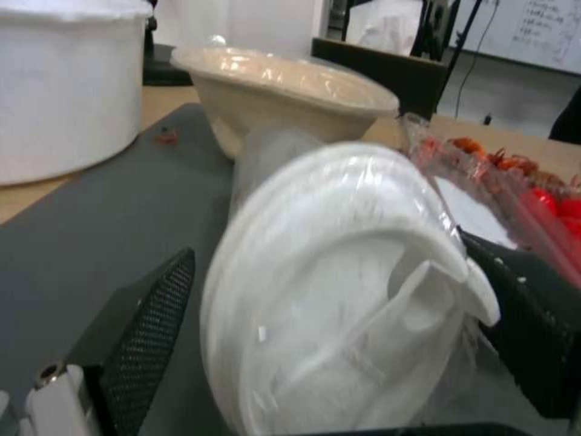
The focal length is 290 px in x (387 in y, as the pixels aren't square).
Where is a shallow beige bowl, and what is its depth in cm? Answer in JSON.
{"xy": [251, 89], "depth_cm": 22.3}
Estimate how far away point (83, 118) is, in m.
0.22
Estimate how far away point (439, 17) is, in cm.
164.2
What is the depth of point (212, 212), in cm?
22.2
